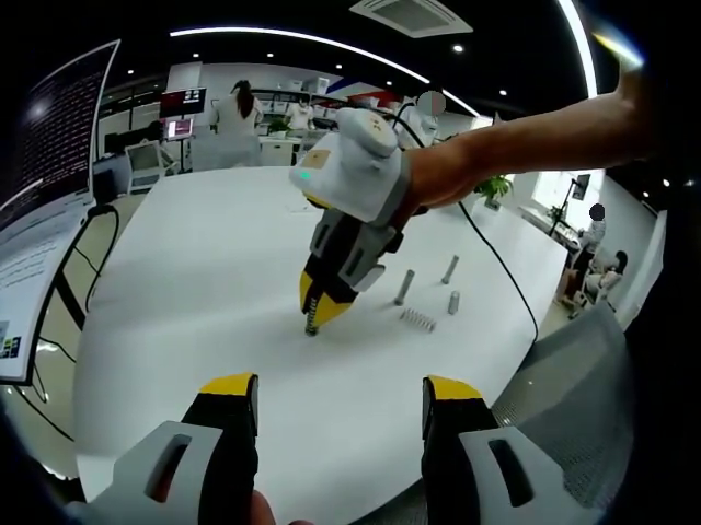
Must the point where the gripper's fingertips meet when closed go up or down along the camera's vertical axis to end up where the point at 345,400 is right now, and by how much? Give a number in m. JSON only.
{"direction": "down", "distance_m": 0.070}

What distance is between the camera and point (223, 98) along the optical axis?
5.337 ft

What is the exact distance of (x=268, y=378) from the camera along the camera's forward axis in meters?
0.211

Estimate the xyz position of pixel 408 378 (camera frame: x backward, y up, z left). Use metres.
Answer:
(-0.239, -0.122, -0.072)

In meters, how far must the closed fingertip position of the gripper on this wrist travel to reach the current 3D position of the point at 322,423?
0.110

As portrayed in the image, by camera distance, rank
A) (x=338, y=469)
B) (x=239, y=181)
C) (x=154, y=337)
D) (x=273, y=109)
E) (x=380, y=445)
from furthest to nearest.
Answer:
(x=273, y=109) → (x=239, y=181) → (x=154, y=337) → (x=380, y=445) → (x=338, y=469)

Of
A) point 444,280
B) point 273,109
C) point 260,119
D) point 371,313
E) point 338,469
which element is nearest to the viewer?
point 338,469

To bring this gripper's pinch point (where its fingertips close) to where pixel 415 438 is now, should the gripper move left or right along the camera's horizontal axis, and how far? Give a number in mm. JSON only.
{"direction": "right", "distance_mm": 66}

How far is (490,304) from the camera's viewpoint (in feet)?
1.275

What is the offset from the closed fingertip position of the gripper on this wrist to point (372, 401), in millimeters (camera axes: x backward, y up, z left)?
(-95, -74, -25)

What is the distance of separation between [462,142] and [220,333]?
0.324m

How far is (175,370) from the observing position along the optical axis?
0.185 metres

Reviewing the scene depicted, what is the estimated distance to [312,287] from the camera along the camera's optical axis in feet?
0.791

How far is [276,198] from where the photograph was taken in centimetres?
63.6

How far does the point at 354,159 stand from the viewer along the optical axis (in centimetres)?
12.9

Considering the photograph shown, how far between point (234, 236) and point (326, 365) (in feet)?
1.065

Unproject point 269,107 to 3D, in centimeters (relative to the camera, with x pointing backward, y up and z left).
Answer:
(-414.9, 381.1, 173.1)

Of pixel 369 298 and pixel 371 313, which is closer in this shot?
pixel 371 313

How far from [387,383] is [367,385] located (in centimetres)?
2.3

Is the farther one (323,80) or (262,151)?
(323,80)

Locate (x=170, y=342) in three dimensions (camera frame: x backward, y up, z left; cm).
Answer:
(-20.9, -8.3, 20.7)

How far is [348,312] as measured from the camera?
0.314m

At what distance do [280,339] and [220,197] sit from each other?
21.25 inches

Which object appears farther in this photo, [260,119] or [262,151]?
[262,151]

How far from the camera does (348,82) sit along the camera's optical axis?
4.546 metres

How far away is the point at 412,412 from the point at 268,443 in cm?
14.6

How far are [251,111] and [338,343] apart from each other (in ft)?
8.225
